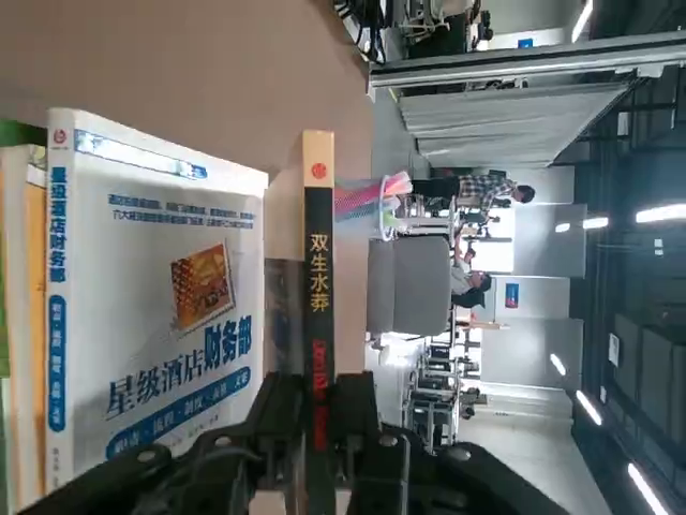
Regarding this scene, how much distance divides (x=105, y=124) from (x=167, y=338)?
0.381 ft

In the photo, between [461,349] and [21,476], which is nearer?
[21,476]

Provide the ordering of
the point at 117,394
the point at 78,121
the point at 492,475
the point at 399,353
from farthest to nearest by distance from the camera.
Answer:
1. the point at 399,353
2. the point at 117,394
3. the point at 78,121
4. the point at 492,475

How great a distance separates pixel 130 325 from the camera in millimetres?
207

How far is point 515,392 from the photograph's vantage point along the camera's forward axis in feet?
20.286

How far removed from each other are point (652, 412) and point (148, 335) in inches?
225.56

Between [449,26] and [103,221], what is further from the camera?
[449,26]

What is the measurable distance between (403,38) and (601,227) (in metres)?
3.636

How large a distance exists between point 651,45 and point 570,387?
249.14 inches

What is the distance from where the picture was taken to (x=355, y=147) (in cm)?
74.4

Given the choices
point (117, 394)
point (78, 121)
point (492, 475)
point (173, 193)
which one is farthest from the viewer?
point (173, 193)

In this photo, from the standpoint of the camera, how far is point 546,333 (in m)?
5.976

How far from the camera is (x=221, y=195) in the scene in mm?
274

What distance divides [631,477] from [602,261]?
2.624 meters

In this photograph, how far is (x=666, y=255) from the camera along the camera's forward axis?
4.340 meters

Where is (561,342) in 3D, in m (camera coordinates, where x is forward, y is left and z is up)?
(5.929, -3.088, -1.164)

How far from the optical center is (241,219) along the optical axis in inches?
11.81

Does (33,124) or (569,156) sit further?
(569,156)

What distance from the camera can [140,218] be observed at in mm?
209

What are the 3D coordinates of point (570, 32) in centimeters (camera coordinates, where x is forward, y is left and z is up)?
(511.2, -279.2, 285.2)

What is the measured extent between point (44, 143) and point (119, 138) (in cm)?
3.4

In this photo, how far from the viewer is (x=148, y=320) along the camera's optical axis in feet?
0.718

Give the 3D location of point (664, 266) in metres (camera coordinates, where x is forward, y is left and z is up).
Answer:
(4.384, -3.390, -0.051)
